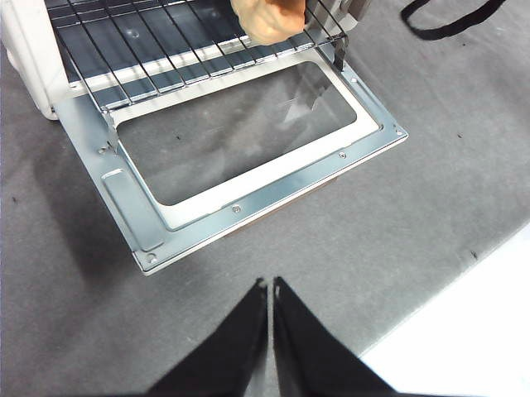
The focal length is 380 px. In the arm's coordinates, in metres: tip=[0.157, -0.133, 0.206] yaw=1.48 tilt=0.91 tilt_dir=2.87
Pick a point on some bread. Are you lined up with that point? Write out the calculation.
Bread: pixel (267, 18)
Spot straight below the gripper: (217, 355)
Gap right in the image ≈ 0.013 m
Gap up in the image ≈ 0.250 m
Image right, in the arm's axes = (cos(yaw), sin(yaw)) = (cos(1.48), sin(1.48)) = (0.091, 0.996)
Image up, in the arm's axes = (-sin(yaw), cos(yaw)) = (-0.996, 0.091)
Move = gap right * image right + gap up * image up = 0.013 * (0.091, 0.996) + 0.250 * (-0.996, 0.091) = (-0.248, 0.036) m
Goal = tip + move = (0.157, -0.133) + (-0.248, 0.036) = (-0.091, -0.097) m
Length of the move = sqrt((-0.248)^2 + 0.036^2) = 0.251 m
Lined up (within 0.02 m)? 0.251 >= 0.02, so no
